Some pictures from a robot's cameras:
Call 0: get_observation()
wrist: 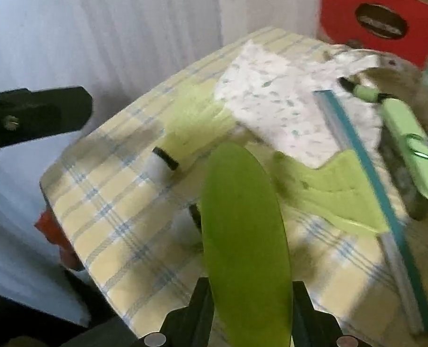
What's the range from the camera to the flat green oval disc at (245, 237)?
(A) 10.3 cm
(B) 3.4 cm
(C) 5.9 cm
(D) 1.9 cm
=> A
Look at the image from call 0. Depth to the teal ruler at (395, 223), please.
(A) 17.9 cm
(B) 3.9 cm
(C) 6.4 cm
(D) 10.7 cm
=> A
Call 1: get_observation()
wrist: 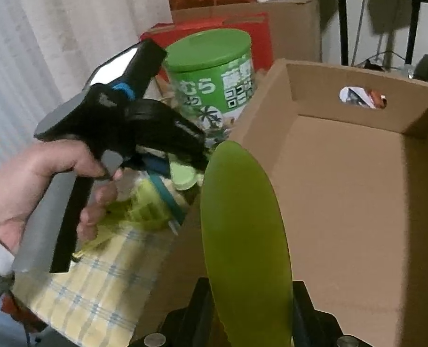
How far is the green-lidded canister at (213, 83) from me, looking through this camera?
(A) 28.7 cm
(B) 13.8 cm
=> A
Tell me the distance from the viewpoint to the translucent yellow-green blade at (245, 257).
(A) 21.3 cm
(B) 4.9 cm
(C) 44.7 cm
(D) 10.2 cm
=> D
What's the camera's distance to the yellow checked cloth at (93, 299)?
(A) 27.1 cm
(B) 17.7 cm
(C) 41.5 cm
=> A
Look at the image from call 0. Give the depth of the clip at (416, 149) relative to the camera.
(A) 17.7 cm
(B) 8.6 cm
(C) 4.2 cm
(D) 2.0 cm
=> A
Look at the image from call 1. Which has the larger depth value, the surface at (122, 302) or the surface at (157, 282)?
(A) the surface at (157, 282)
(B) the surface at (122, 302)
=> B
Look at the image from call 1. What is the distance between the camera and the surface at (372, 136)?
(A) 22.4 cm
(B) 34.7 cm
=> B
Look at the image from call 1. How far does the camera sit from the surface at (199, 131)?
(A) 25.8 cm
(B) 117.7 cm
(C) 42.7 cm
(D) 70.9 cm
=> A
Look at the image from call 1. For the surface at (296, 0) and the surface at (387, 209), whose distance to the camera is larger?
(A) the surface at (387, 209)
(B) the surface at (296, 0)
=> B
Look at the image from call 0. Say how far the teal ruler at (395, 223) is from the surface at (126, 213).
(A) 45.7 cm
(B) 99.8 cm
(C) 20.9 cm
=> C
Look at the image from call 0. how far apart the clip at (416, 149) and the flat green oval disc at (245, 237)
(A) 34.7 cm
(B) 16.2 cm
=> B
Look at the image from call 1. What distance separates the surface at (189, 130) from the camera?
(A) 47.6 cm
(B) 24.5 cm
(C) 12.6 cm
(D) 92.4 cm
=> B
